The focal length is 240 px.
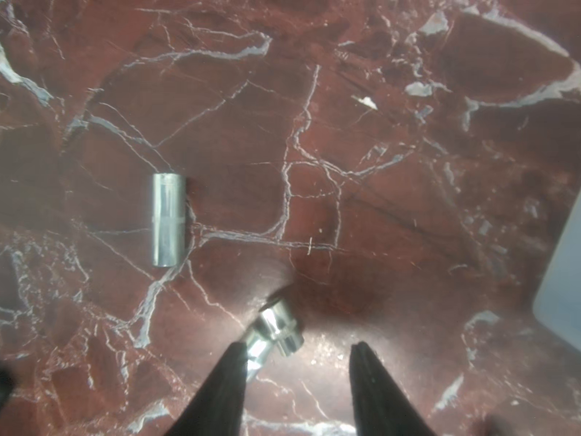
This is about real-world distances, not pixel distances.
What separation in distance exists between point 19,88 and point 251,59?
0.161 m

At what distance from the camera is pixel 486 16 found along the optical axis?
4.74 inches

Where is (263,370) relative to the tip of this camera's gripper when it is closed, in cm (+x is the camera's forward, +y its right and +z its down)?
(4.9, -1.9, 3.3)

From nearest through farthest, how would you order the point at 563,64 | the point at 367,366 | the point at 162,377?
the point at 367,366
the point at 563,64
the point at 162,377

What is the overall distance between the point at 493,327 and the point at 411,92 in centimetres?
12.2

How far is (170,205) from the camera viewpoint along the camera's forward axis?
0.137 metres

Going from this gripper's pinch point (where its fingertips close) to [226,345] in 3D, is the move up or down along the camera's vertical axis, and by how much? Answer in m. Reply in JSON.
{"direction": "down", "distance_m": 0.021}

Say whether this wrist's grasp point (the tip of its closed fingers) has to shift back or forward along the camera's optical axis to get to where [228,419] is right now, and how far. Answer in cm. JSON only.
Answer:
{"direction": "back", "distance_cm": 2.0}

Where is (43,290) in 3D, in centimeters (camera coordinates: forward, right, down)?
(16.8, -16.4, 4.5)

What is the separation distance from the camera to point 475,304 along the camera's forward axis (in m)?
0.125

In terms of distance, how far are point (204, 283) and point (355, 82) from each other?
137 mm

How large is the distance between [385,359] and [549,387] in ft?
0.261

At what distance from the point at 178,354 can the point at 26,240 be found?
12.7 cm

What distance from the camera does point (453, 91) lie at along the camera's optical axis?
12.4cm

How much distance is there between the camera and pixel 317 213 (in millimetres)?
137

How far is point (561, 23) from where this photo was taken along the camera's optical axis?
4.53 inches

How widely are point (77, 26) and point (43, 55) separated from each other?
2.9 centimetres

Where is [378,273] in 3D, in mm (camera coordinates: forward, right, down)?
(132, 48, 28)

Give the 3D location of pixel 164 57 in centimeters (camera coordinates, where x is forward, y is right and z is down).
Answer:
(15.0, -7.6, -9.0)

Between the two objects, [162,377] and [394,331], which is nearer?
[394,331]

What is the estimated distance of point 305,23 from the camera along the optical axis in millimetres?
135

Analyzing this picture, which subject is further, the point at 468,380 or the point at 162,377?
the point at 162,377

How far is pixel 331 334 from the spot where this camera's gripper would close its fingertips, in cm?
4.8

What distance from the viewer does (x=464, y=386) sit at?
5.00 inches

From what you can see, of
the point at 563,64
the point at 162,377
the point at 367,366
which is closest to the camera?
the point at 367,366

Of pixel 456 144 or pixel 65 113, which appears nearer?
pixel 456 144

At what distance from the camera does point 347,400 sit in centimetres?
13.7
